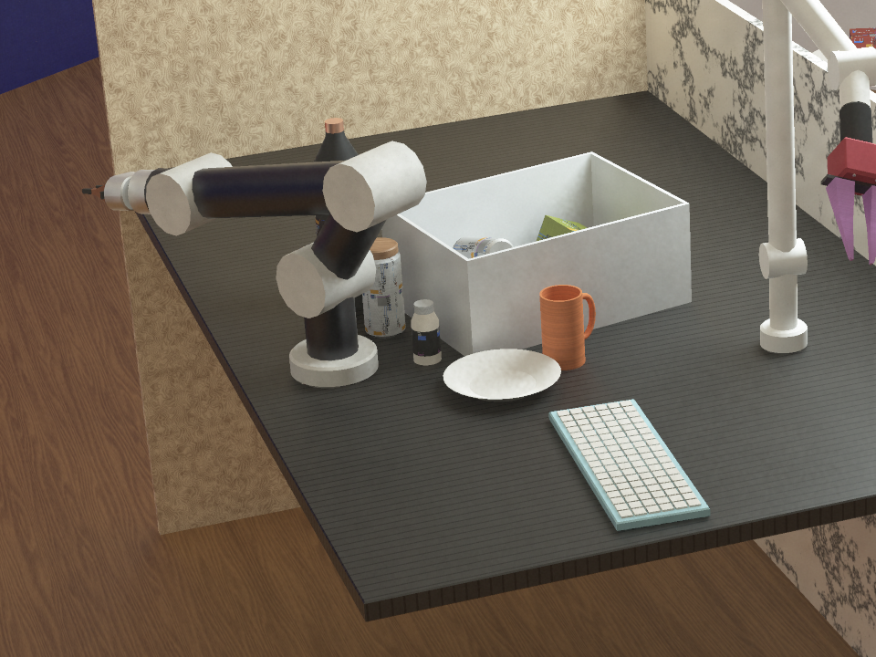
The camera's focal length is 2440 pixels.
Compute the depth of the keyboard at pixel (628, 465) in camera coordinates. 3.39 meters
Compute the depth of the jar at pixel (385, 292) in camera coordinates. 3.85 meters
Compute the depth of the plate at pixel (502, 374) in camera coordinates. 3.72 meters
Compute the depth of the bottle at pixel (425, 334) in camera coordinates. 3.76 meters
Compute the depth of the spot at (588, 122) in camera coordinates. 4.77 meters
Compute the depth of the spot at (346, 318) in camera coordinates. 3.72 meters
Which is closest to the camera between the spot at (570, 262) and the spot at (395, 62)? The spot at (570, 262)
